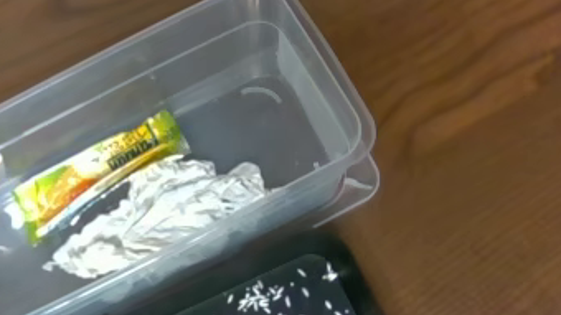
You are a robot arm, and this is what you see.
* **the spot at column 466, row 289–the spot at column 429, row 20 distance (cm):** 20
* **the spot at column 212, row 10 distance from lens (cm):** 34
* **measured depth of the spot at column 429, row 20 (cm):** 44
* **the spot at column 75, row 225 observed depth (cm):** 37
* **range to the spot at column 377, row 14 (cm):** 44
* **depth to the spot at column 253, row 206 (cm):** 31
